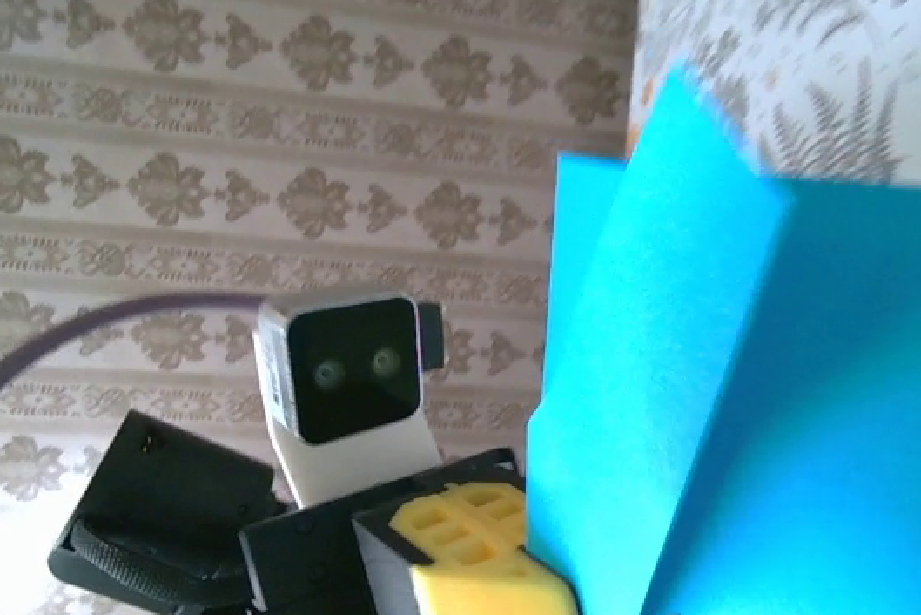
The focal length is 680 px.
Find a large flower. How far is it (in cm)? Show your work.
Position in the image: (16, 176)
Endpoints: (20, 145), (20, 209)
Span in the image = 209 - 145 = 64 px
True span ≈ 5.7 cm
Distance = focal length * true span / span in the image = 680 * 5.7 / 64 = 60.6 cm
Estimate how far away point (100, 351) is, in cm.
64.8
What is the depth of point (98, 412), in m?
0.656
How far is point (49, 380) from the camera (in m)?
0.641
